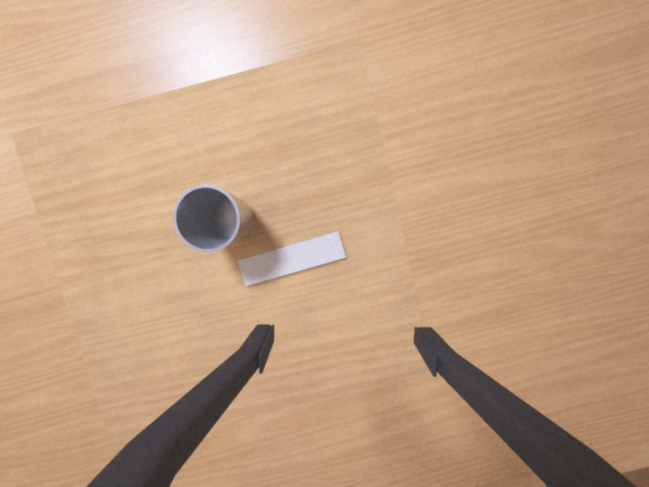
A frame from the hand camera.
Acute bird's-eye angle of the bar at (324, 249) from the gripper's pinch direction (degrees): 17
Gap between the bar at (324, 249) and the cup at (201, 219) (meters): 0.024
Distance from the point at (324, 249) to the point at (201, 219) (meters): 0.135
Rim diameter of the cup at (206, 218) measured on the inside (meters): 0.055
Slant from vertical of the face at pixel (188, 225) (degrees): 5
